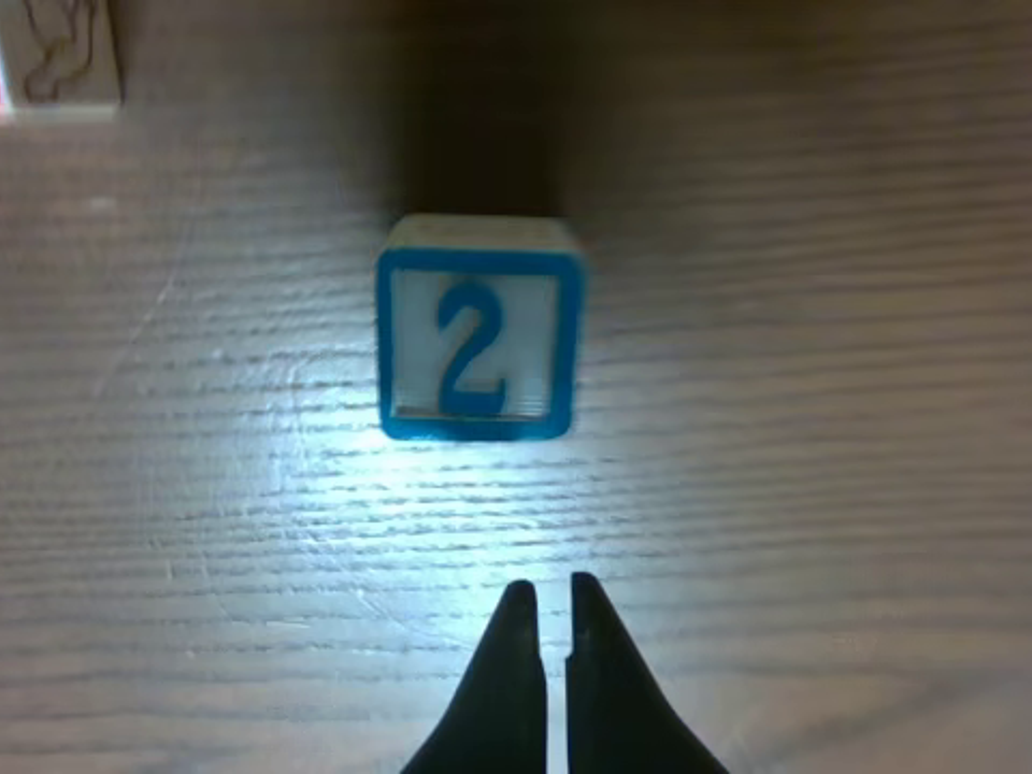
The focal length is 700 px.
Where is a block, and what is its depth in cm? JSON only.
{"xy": [478, 276], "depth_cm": 10.0}
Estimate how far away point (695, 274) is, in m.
0.13
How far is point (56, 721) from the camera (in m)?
0.16
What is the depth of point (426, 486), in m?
0.14
